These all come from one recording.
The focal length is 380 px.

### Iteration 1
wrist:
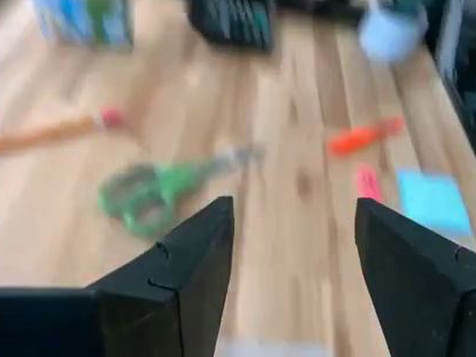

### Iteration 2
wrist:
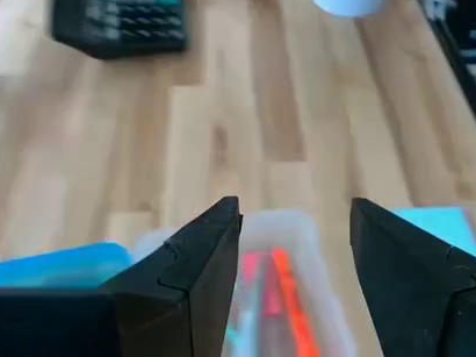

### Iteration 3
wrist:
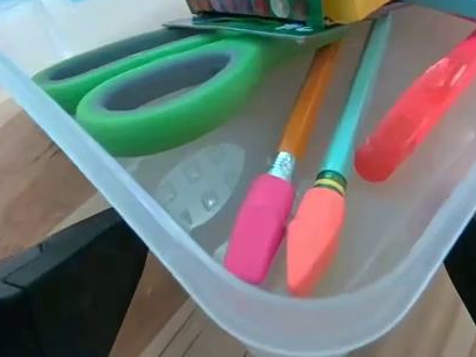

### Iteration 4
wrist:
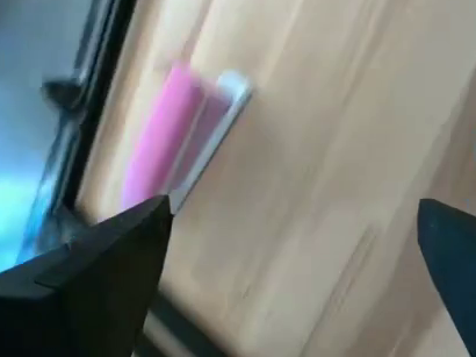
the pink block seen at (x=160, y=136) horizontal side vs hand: left
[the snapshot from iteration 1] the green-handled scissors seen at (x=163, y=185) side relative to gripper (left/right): left
